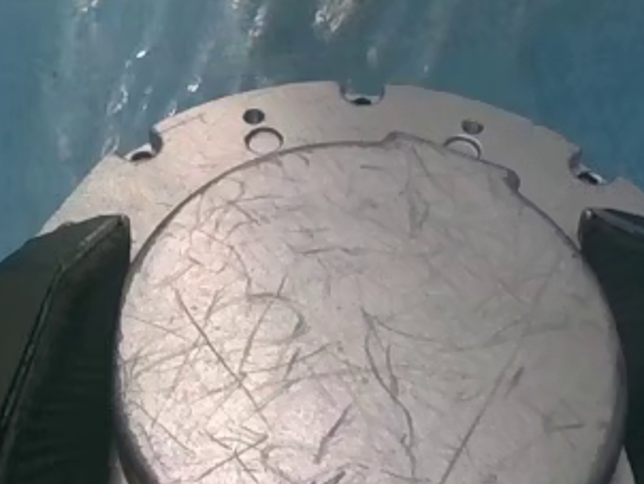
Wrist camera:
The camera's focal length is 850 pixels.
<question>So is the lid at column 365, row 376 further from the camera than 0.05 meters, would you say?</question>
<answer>Yes</answer>
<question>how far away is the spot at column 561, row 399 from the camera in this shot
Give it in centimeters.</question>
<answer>Approximately 9.0 centimeters.</answer>
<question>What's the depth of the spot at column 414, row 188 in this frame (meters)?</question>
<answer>I'd say 0.106 meters.</answer>
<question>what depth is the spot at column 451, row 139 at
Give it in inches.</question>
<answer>Somewhere near 4.7 inches.</answer>
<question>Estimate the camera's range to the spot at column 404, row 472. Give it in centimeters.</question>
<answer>8.4 centimeters.</answer>
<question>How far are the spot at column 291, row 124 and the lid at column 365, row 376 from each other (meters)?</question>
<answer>~0.042 meters</answer>
